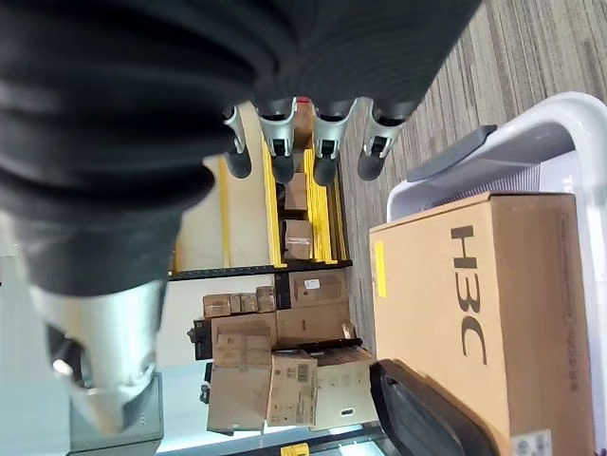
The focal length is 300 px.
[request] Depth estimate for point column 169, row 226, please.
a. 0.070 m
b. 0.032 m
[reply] a
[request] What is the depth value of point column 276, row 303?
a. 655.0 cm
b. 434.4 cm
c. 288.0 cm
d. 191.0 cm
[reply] d
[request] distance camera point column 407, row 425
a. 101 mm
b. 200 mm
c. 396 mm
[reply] c
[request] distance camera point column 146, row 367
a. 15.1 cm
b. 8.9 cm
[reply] b
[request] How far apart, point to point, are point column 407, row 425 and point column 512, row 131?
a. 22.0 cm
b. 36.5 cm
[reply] b
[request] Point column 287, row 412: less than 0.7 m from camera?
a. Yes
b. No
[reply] b
